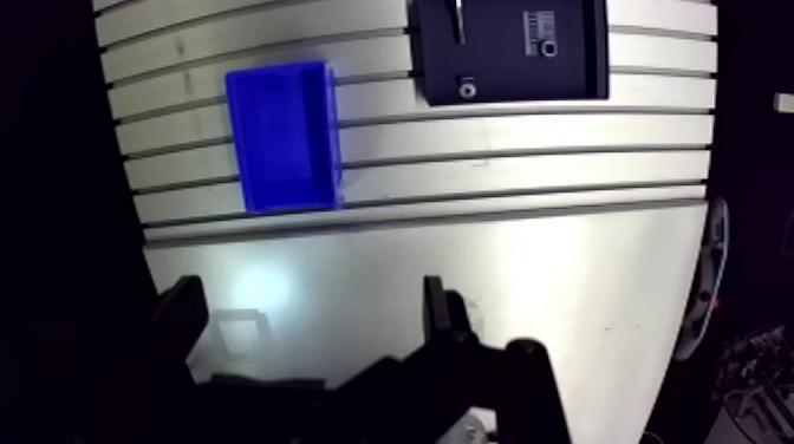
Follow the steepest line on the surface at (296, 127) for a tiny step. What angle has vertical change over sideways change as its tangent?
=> 2°
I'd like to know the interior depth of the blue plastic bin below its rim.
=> 7.2 centimeters
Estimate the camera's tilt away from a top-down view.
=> 22°
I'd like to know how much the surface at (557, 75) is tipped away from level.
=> 2°
